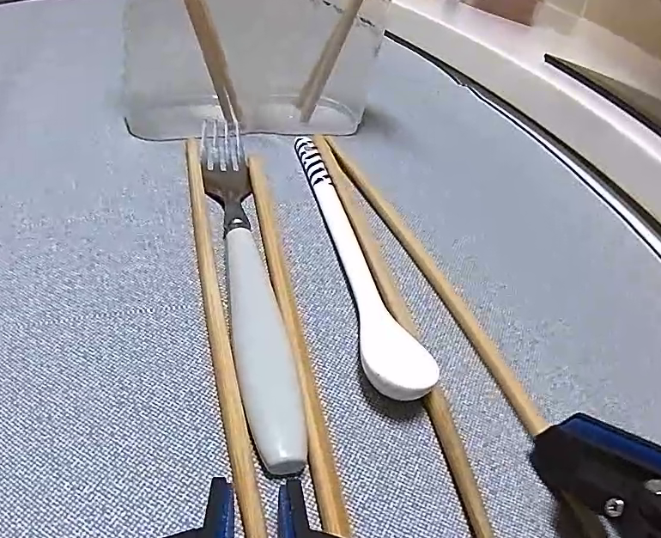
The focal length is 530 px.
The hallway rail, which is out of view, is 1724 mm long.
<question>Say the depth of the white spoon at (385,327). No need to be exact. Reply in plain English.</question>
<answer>From where the picture was taken, the white spoon at (385,327) is about 17 cm away.</answer>
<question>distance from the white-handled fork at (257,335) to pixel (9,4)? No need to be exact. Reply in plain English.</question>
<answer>From the white-handled fork at (257,335) to pixel (9,4) it is 67 cm.</answer>
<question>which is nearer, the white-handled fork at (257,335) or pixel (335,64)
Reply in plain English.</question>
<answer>Comparing the white-handled fork at (257,335) with pixel (335,64), the nearer to the camera is the white-handled fork at (257,335).</answer>
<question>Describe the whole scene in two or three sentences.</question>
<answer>Several utensils lie on a grey-blue woven surface, including a fork, a white spoon and long wooden sticks that look like chopsticks. A translucent plastic container stands behind them, and dark gripper parts with blue accents show at the bottom and right edges. A pale curved edge and a beige background are visible at the upper right.</answer>
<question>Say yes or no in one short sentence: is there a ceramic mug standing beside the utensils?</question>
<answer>No, there is no mug beside the utensils.</answer>
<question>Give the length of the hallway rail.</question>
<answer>1724 mm</answer>
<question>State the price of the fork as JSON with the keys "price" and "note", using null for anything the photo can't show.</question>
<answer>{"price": null, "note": "The price of the fork can't be told from the photo."}</answer>
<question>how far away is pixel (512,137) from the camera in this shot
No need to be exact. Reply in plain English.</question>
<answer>Pixel (512,137) is at a depth of 39 cm.</answer>
